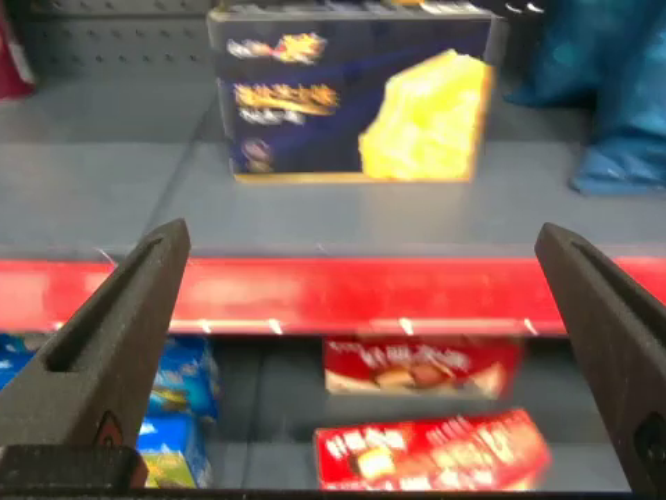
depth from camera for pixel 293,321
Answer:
Close to 27.8 centimeters.
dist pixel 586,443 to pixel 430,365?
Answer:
It comes to 22.6 centimeters.
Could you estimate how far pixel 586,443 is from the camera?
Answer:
Roughly 59.8 centimeters.
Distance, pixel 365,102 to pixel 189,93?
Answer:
It comes to 23.3 centimeters.
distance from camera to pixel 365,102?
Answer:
Roughly 31.3 centimeters.
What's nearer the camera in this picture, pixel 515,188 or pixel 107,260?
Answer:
pixel 107,260
